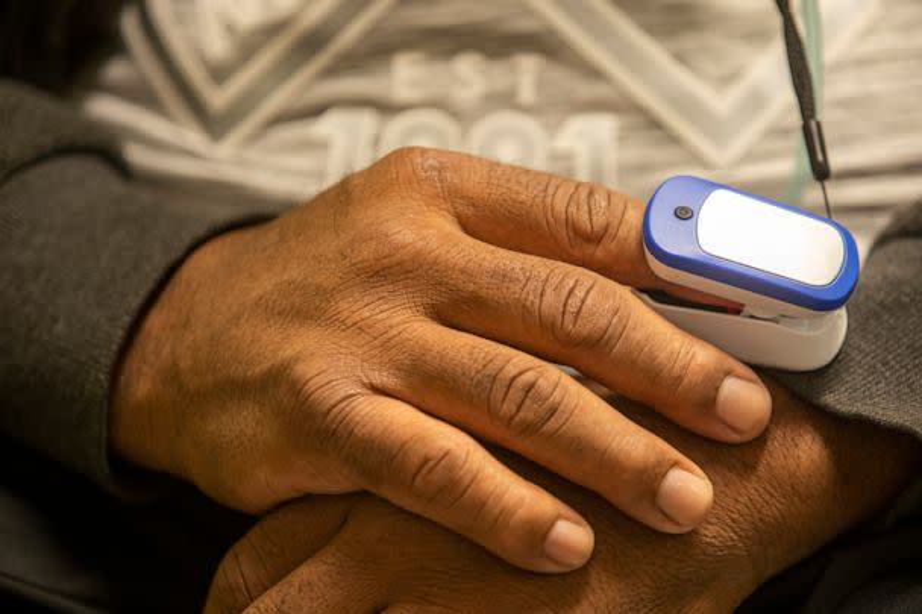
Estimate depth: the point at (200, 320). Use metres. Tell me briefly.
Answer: The point at (200, 320) appears at a camera distance of 0.404m.
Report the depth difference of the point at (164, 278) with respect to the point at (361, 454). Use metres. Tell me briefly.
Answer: How much farther the point at (164, 278) is than the point at (361, 454) from the camera: 0.065m.
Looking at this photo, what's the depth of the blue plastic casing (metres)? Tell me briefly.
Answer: The z-distance from the camera to the blue plastic casing is 0.347m.
